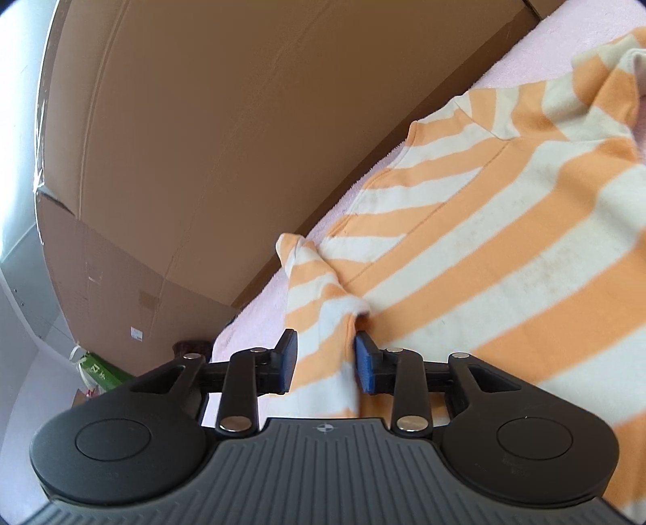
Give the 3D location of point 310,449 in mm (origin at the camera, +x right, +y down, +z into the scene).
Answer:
(-4, 37, 52)

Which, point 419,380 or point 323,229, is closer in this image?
point 419,380

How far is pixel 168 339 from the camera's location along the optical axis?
74.0 cm

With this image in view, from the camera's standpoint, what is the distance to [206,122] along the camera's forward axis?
288mm

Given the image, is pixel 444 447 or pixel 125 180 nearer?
pixel 444 447

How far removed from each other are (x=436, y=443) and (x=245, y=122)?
32.5 cm

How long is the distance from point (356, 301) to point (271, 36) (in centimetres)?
25.2

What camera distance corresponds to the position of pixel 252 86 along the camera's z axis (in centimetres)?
25.7

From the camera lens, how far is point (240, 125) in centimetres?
29.1

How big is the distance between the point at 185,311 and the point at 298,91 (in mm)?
535

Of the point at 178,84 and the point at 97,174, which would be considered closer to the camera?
the point at 178,84

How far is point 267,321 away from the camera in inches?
14.23

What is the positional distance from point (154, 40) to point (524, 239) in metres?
0.371

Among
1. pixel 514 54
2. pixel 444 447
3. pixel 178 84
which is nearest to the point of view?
pixel 444 447

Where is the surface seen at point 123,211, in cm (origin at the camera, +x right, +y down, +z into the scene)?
(-33.1, -9.0, 39.5)

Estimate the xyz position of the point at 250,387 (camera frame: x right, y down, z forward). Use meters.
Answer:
(-0.021, 0.032, 0.074)

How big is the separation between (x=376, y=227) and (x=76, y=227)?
604 mm

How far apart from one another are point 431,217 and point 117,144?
1.310 ft

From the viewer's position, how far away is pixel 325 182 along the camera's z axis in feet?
1.131

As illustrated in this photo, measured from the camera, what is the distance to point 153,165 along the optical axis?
0.332 metres

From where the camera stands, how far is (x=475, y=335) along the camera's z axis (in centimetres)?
11.0

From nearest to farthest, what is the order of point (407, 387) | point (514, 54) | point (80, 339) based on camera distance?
point (407, 387) < point (514, 54) < point (80, 339)

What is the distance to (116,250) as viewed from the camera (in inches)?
19.18
